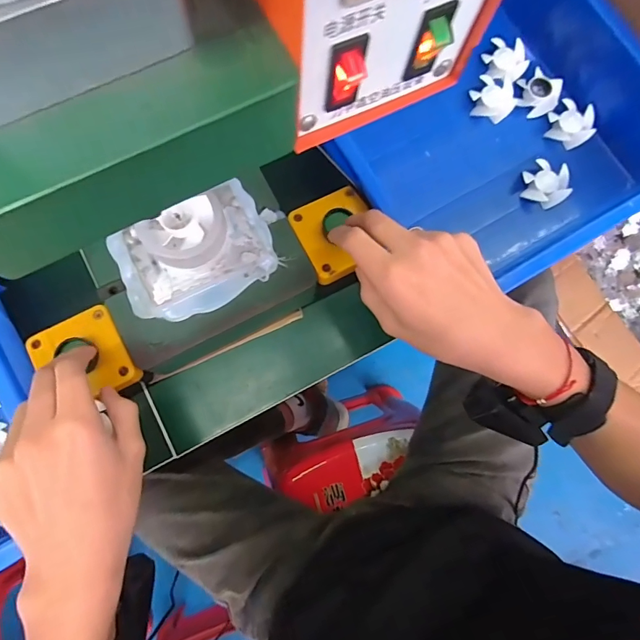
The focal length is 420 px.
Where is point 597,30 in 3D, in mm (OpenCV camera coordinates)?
(267, -280, 405)

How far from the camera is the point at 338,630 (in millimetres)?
357

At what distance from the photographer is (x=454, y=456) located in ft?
1.74

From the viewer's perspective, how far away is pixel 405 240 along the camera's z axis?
10.92 inches

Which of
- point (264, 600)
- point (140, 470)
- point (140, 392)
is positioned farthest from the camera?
point (264, 600)

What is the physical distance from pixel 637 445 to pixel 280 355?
0.29 meters

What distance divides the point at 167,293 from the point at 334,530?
35.1 cm

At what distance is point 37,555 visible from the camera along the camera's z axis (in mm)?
243

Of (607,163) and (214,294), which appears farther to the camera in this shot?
(607,163)

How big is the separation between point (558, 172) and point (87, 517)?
489 millimetres

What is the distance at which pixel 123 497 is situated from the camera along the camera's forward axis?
0.870 ft

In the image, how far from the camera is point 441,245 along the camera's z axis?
0.28 metres

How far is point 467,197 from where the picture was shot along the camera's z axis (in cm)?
43.5

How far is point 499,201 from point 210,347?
321mm

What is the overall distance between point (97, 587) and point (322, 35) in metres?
0.30

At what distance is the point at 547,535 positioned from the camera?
1104mm

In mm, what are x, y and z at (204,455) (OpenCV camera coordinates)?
(-186, 218, 676)

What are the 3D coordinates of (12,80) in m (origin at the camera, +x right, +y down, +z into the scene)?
(-0.085, -0.066, 0.113)

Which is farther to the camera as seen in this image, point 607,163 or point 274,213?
point 607,163

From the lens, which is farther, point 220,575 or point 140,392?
point 220,575

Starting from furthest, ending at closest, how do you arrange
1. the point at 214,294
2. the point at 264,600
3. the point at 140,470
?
the point at 264,600, the point at 214,294, the point at 140,470

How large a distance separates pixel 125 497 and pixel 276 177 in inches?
11.33

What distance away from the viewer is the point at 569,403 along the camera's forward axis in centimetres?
28.8
